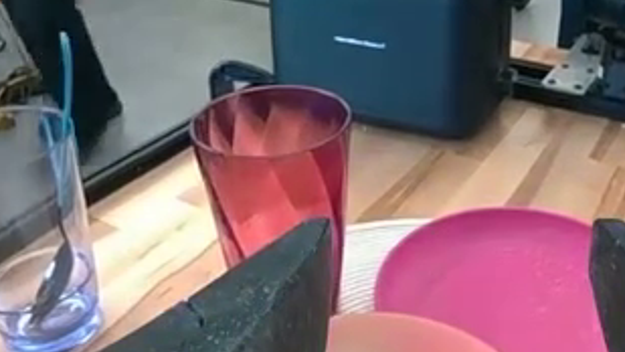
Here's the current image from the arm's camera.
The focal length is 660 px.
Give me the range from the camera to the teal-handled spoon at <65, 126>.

It's about 41.4 cm away.

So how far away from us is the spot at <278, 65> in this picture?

The depth is 71.4 cm.

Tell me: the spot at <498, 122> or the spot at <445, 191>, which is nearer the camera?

The closer one is the spot at <445, 191>.

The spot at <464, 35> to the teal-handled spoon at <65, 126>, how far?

Just about 35.7 cm.

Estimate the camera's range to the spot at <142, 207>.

Approximately 60.0 cm.

